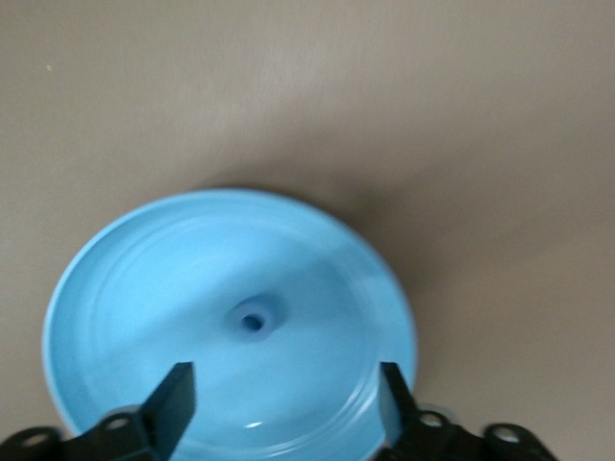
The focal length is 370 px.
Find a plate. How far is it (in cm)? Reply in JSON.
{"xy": [115, 289], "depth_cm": 20.2}
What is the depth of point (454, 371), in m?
0.234
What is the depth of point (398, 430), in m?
0.116
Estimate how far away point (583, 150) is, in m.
0.200
